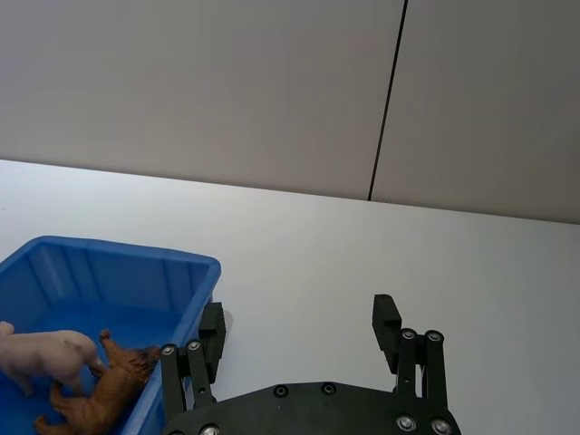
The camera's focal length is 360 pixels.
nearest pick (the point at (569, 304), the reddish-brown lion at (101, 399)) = the reddish-brown lion at (101, 399)
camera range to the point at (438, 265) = 43.4 cm
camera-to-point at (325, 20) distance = 44.3 cm
